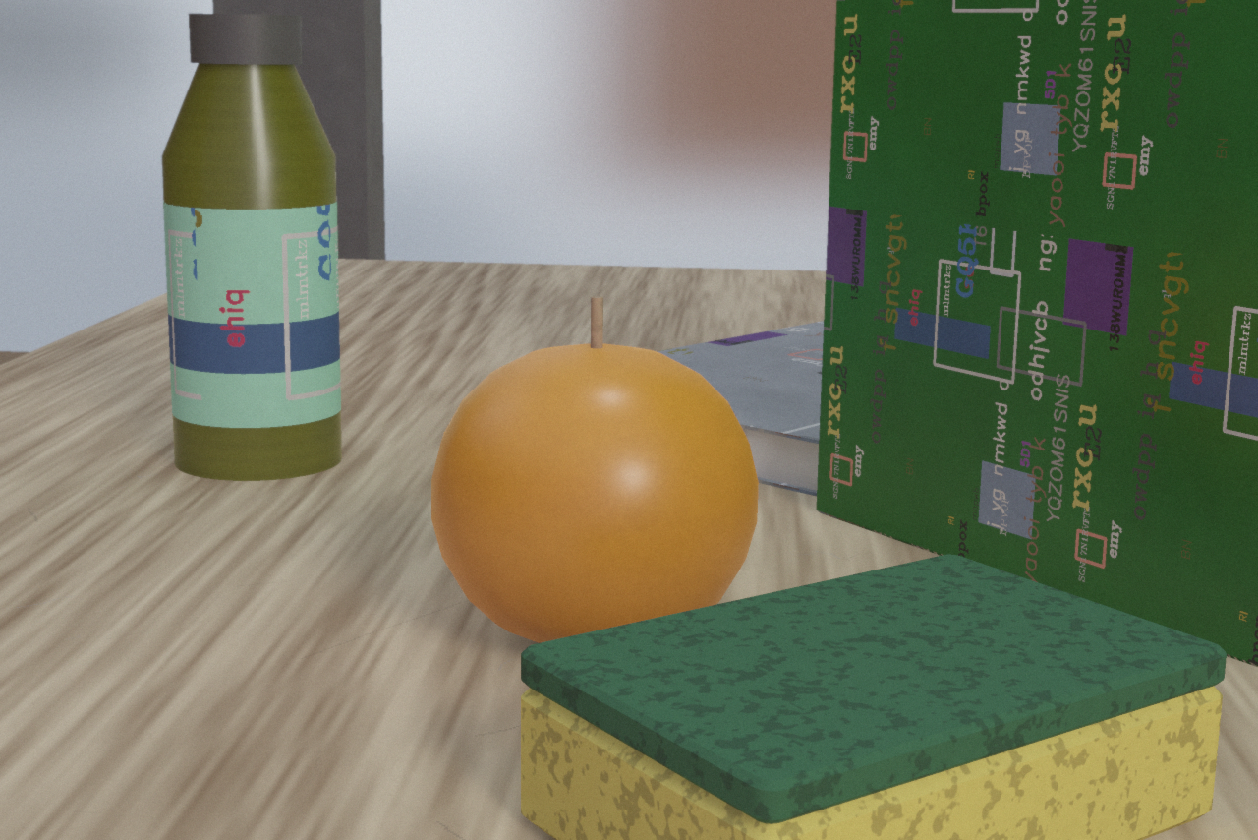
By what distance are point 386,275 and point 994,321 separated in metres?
0.530

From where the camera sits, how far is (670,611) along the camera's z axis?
33.2 centimetres

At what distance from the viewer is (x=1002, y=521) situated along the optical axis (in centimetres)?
40.0

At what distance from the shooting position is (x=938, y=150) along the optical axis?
0.404 m

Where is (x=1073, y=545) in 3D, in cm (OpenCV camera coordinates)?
(9.8, 2.8, 38.3)

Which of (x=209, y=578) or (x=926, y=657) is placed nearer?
(x=926, y=657)

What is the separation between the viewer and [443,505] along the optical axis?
13.26 inches

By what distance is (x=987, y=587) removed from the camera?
0.301 metres

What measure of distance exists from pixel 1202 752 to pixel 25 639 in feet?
0.745

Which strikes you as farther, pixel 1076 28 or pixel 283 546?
pixel 283 546

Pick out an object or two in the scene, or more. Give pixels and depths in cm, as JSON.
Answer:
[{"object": "sponge", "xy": [874, 717], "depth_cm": 24.3}]

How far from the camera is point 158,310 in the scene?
0.763m

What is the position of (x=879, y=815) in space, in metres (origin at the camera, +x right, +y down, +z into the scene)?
(0.033, 0.053, 0.233)

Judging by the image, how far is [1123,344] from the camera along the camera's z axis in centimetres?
36.6

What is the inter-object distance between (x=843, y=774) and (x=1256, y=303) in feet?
0.528

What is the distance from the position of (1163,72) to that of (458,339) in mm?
396

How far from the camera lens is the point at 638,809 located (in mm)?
245

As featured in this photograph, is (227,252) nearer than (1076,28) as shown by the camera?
No
